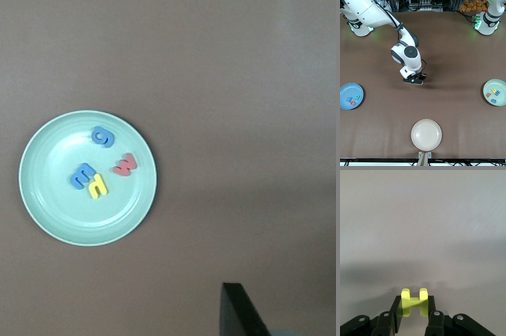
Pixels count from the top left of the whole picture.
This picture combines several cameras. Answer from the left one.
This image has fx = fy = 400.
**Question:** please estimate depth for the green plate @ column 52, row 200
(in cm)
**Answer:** 59.3 cm

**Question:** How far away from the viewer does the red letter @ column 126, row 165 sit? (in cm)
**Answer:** 59.7 cm

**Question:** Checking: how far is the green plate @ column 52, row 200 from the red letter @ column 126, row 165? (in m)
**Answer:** 0.123 m

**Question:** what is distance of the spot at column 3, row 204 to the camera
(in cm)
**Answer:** 59.2 cm

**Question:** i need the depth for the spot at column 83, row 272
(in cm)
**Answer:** 62.0 cm

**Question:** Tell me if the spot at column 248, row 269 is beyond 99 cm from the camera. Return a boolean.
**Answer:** False

